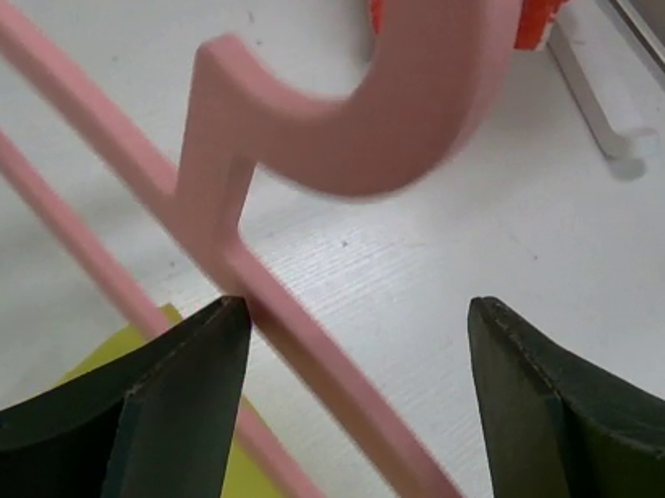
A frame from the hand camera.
Q: What is the distance between the camera and the surface at (207,372) (centimeters)?
A: Approx. 11.8 cm
Q: What is the distance between the camera and the surface at (186,495) (centimeters)?
A: Approx. 10.6 cm
Q: What is the distance between the camera and the surface at (609,214) (centimeters)?
A: Approx. 42.2 cm
Q: What is the distance between the camera and the surface at (495,304) (centimeters)?
A: Approx. 13.5 cm
Q: What is the distance between the camera and the surface at (209,212) (centimeters)?
A: Approx. 14.5 cm
Q: What is the distance between the camera and the surface at (455,12) (centimeters)?
A: Approx. 7.6 cm
Q: How far is the surface at (546,126) from where the picture was taken (centimeters)?
A: Approx. 43.9 cm
